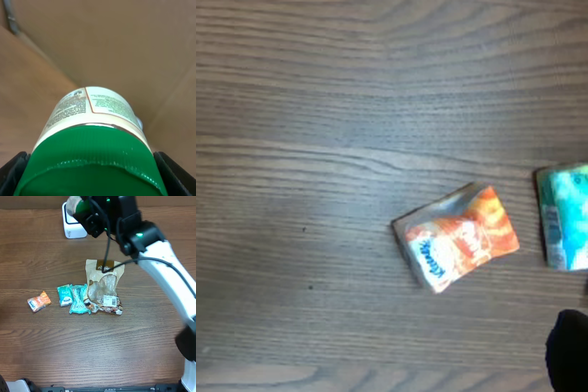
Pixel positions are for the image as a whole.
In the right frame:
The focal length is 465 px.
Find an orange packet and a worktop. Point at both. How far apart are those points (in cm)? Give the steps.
Orange packet: at (457, 238), depth ~ 31.6 cm
Worktop: at (296, 50), depth ~ 34.4 cm
Offset across the image ~ 17.5 cm
Depth offset = 34.4 - 31.6 = 2.8 cm
Total distance = sqrt(offset across the image**2 + depth offset**2) = sqrt(17.5**2 + 2.8**2) = 17.7 cm
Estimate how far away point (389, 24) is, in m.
0.35
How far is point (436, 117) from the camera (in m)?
0.35
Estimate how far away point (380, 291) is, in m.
0.34
